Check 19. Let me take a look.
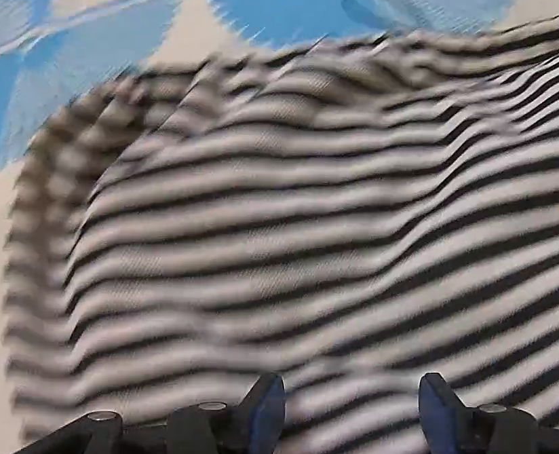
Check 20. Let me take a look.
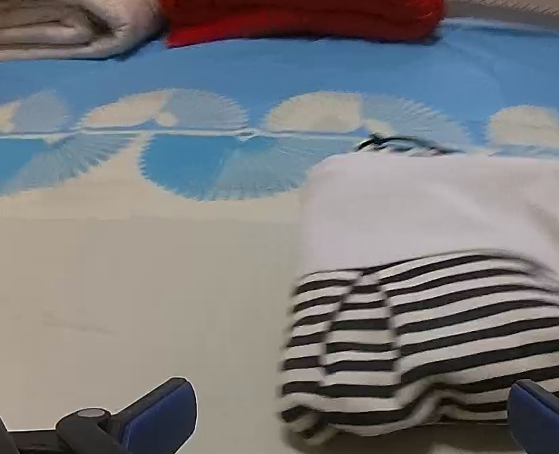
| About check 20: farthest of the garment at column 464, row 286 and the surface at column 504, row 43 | the surface at column 504, row 43 |
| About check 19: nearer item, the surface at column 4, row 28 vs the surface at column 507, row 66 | the surface at column 507, row 66 |
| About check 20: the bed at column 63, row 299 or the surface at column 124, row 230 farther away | the surface at column 124, row 230 |
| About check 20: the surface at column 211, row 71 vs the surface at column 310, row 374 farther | the surface at column 211, row 71 |
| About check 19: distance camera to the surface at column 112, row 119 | 24.3 centimeters |
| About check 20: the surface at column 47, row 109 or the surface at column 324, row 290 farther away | the surface at column 47, row 109 |
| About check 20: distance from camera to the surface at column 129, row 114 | 75.6 centimeters |
